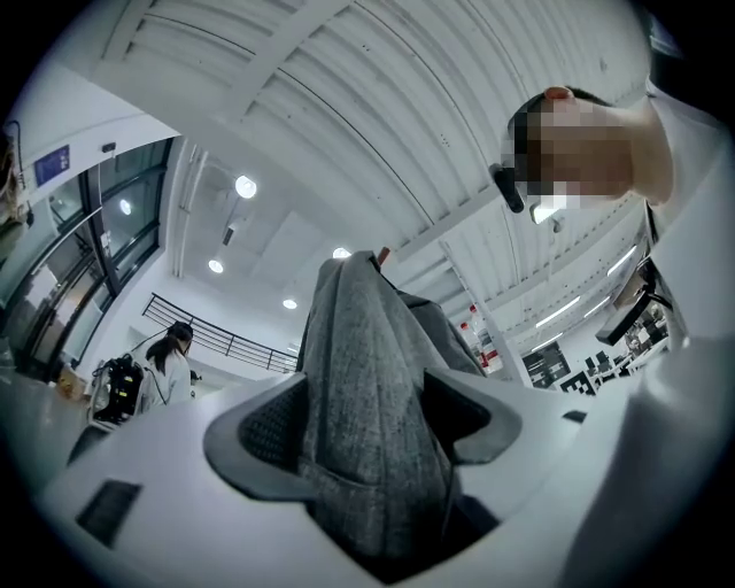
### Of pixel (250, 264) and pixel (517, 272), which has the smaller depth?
Pixel (517, 272).

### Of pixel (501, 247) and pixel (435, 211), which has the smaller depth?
Pixel (435, 211).

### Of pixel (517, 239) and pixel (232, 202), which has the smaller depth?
Pixel (517, 239).

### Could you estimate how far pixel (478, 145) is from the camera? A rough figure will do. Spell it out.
Four feet.

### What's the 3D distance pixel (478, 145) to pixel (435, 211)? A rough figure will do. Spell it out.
Three feet.

